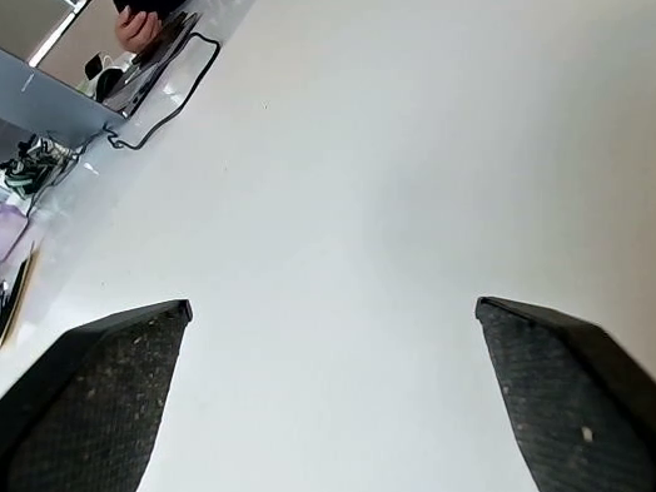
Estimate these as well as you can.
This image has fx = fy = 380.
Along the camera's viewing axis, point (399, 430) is 0.121 m out.
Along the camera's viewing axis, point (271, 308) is 0.195 m out.
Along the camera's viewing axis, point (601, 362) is 0.059 m out.
